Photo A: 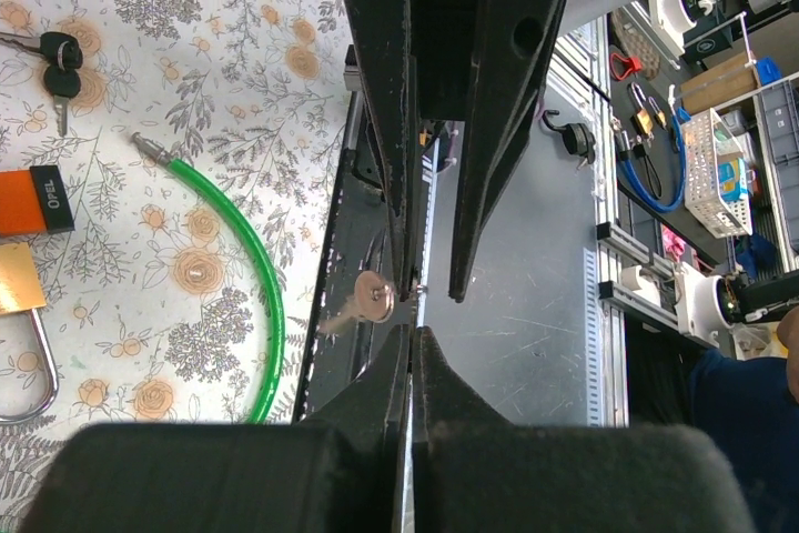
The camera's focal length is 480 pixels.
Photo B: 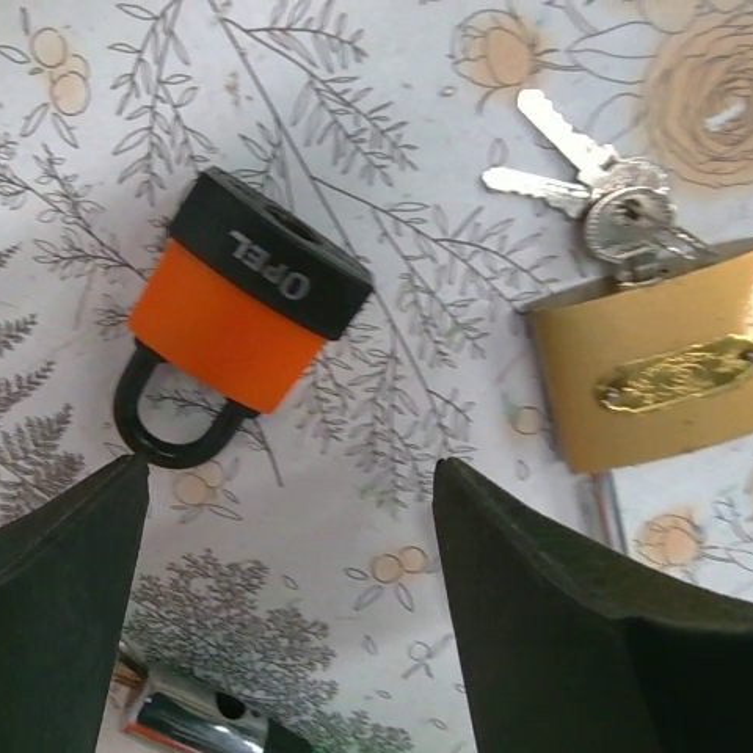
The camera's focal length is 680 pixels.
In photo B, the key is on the right.
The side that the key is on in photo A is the left.
